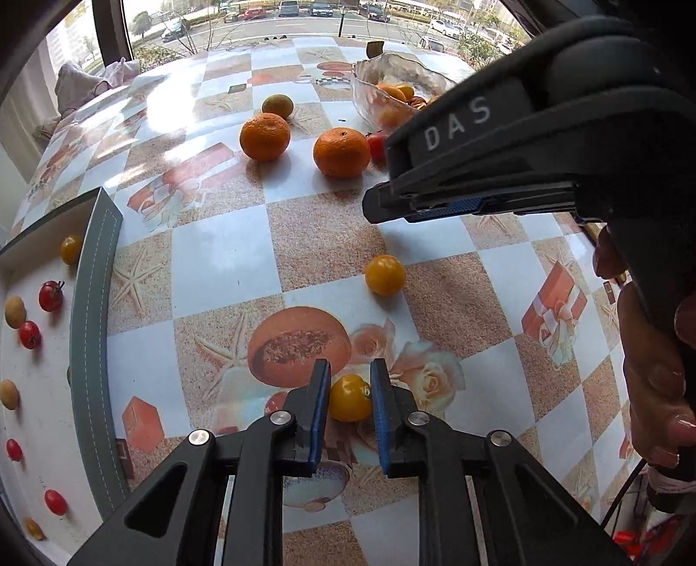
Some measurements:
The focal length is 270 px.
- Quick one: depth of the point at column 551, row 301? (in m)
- 0.168m
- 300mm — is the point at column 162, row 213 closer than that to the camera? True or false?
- True
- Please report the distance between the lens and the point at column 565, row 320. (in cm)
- 16.5cm
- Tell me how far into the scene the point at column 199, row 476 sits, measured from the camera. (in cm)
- 4.8cm
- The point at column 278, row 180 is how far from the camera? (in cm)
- 16.8cm
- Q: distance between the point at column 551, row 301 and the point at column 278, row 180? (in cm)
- 22.4cm
